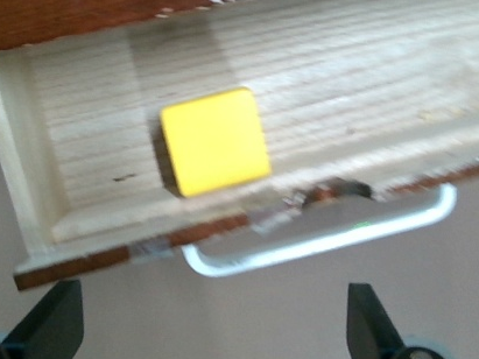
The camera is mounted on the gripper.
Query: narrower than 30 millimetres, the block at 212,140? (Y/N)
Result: N
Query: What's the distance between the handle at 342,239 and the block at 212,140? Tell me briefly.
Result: Looks like 105 millimetres.
